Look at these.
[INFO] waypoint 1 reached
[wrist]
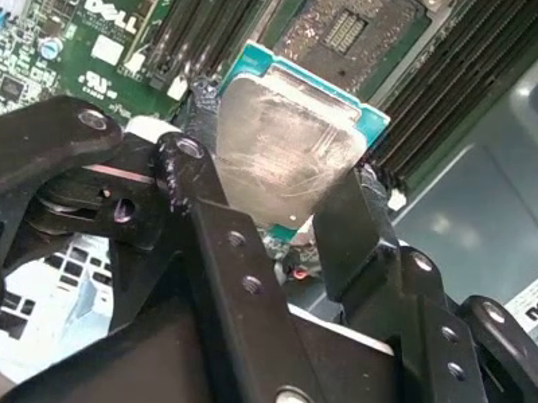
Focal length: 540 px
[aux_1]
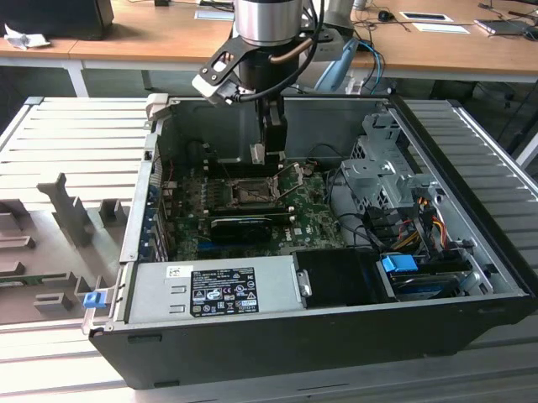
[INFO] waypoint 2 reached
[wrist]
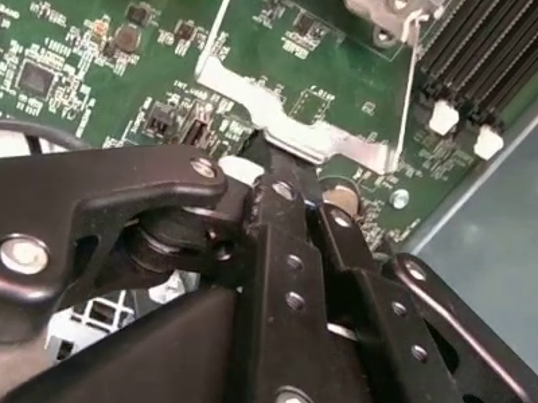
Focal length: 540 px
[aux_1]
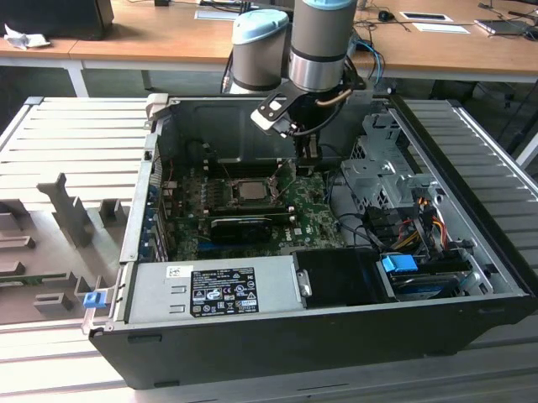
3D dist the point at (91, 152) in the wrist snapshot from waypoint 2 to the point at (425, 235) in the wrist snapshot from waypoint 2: 0.164 metres
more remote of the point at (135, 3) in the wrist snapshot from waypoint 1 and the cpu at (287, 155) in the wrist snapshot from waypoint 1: the point at (135, 3) in the wrist snapshot from waypoint 1
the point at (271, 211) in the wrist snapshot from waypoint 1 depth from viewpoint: 0.158 metres
